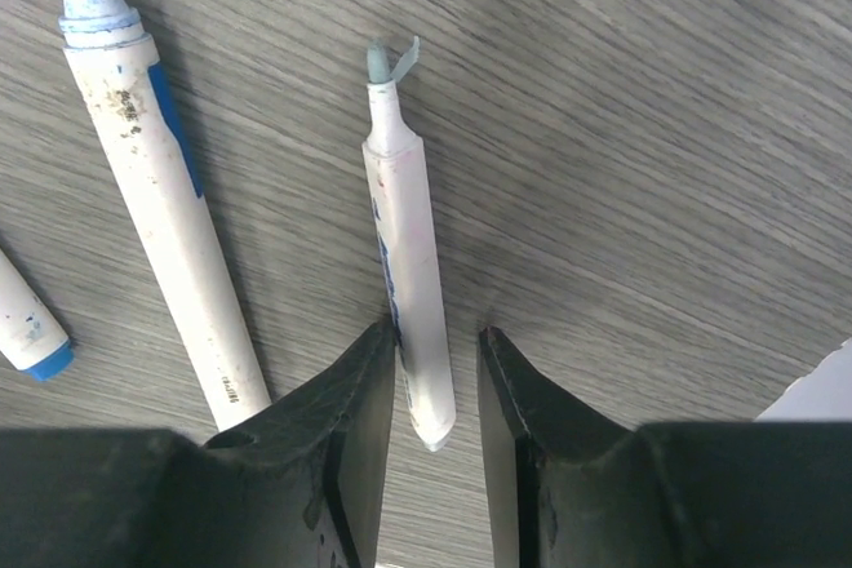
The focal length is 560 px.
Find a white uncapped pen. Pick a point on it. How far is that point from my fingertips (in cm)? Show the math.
Where the fingertips would meet: at (432, 339), depth ≈ 14.9 cm
White uncapped pen: at (407, 240), depth ≈ 12.3 cm
Forward = object depth - fingertip depth = 12.3 - 14.9 = -2.6 cm
Right of the fingertips ≈ -0.5 cm
Down from the fingertips ≈ -2.5 cm
Total distance = sqrt(forward^2 + right^2 + down^2) = sqrt((-2.6)^2 + (-0.5)^2 + (-2.5)^2) = 3.6 cm
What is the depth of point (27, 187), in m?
0.124
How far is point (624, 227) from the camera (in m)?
0.132
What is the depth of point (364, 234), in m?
0.132
